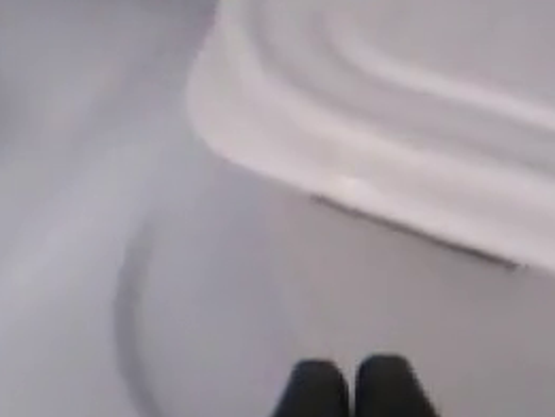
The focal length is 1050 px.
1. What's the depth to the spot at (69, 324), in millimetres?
181
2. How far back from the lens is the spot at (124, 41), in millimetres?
205
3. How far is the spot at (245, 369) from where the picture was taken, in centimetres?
17.2
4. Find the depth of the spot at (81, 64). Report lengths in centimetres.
19.7
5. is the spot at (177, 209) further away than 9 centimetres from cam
Yes.
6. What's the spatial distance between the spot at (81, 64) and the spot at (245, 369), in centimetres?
6.6
